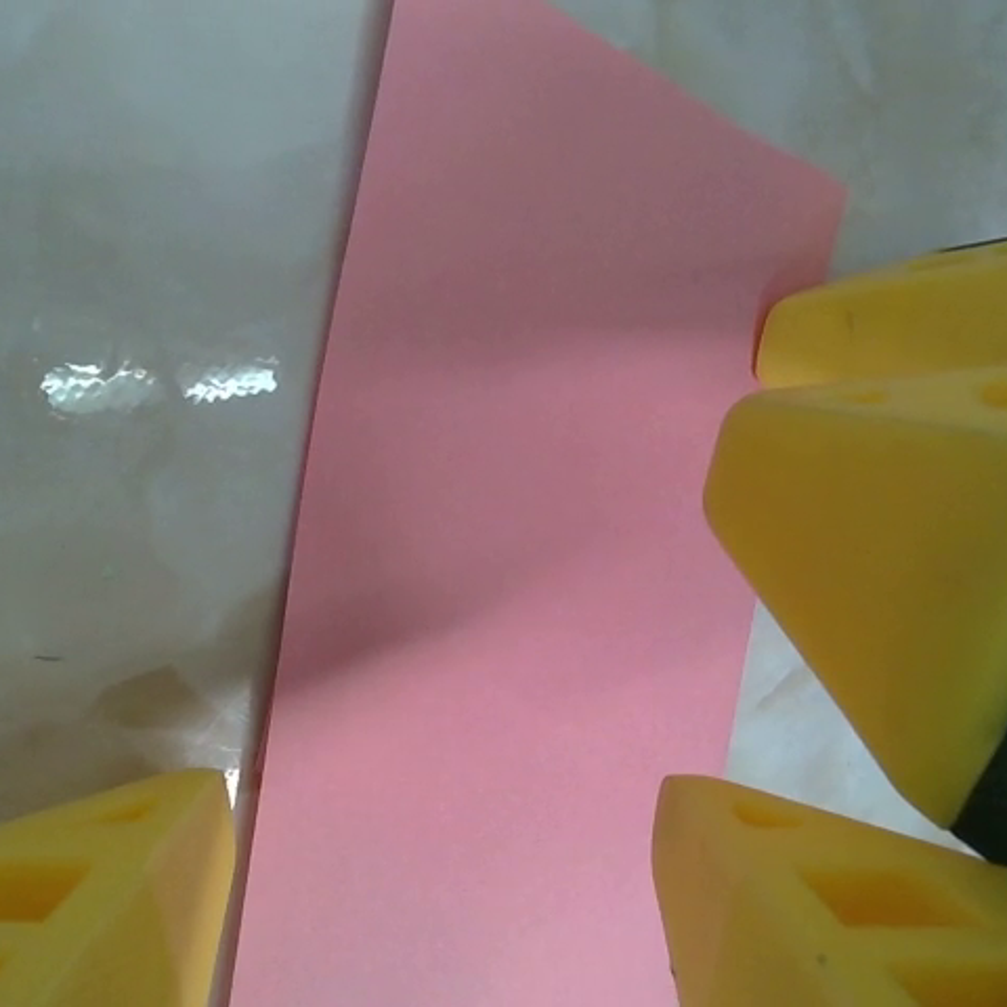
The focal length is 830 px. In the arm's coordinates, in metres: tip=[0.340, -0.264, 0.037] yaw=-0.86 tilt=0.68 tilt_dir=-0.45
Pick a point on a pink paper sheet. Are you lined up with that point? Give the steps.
Pink paper sheet: at (519, 613)
Spot straight below the gripper: (348, 739)
Offset right in the picture ~ 0.029 m
Offset up in the picture ~ 0.013 m
Picture right, in the arm's axes = (cos(yaw), sin(yaw)) = (cos(-0.86), sin(-0.86)) = (0.652, -0.758)
Picture up, in the arm's axes = (-sin(yaw), cos(yaw)) = (0.758, 0.652)
Move = offset right * picture right + offset up * picture up = 0.029 * (0.652, -0.758) + 0.013 * (0.758, 0.652) = (0.029, -0.014) m
Target = tip + move = (0.340, -0.264) + (0.029, -0.014) = (0.369, -0.278) m
Distance to move = sqrt(0.029**2 + (-0.014)**2) = 0.032 m
Lined up (within 0.02 m)? 0.032 >= 0.02, so no
